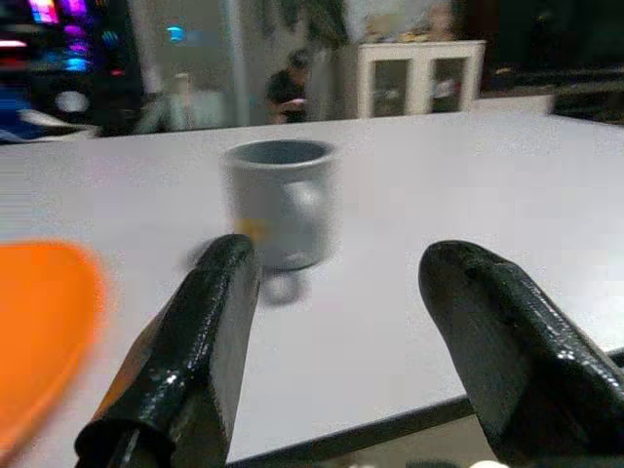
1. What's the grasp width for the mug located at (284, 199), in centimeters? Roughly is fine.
7 cm
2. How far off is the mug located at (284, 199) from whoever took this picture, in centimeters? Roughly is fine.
27 cm
